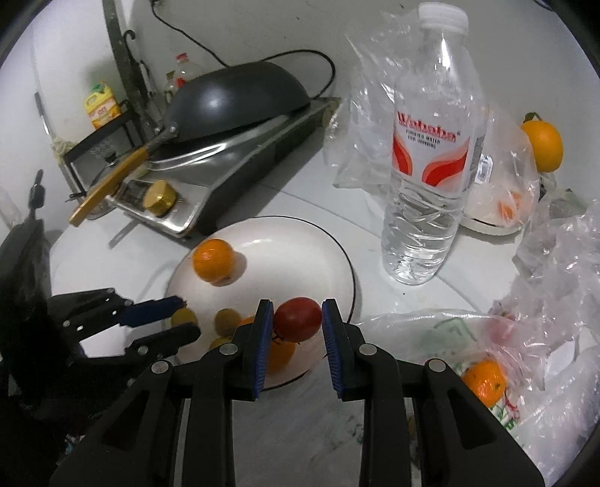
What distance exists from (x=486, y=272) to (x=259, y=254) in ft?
0.83

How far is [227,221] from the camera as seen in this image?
0.31 metres

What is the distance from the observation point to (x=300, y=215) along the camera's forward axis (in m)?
0.29

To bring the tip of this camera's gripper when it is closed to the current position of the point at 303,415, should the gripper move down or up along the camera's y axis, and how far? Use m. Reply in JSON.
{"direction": "down", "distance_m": 0.090}

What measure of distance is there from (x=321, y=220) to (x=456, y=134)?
0.650ft

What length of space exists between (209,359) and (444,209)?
15.8 centimetres

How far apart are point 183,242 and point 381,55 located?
32.7 cm

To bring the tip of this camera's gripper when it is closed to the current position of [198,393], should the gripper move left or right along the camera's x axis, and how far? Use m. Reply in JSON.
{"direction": "left", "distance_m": 0.030}

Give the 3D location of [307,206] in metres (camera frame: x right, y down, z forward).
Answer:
(0.015, -0.051, 0.302)

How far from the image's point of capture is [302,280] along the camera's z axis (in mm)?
214

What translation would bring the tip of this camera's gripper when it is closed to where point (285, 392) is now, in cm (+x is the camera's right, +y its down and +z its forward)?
(-0.9, 7.6, 2.0)

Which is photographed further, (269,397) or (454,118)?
(269,397)

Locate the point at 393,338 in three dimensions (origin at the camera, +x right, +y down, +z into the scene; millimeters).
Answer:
(64, 62, 134)

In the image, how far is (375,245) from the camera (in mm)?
239

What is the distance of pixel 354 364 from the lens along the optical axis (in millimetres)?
73

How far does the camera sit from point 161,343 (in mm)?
127

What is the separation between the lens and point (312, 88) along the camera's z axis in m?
0.45

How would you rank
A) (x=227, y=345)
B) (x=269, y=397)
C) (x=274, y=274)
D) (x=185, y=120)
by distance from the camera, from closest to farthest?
(x=227, y=345), (x=269, y=397), (x=274, y=274), (x=185, y=120)

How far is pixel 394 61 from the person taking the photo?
146 mm

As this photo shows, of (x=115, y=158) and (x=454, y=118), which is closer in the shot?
(x=454, y=118)

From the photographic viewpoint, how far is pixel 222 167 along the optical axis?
25.2 cm

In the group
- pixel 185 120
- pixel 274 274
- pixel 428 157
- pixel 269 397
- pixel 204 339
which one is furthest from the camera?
pixel 185 120

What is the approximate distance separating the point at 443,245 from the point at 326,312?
12.1cm

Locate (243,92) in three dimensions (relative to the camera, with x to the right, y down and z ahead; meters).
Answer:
(-0.082, -0.239, 0.298)

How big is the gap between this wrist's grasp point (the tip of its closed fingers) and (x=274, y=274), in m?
0.10

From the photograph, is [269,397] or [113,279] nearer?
[269,397]

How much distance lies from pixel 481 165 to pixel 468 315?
0.17 meters
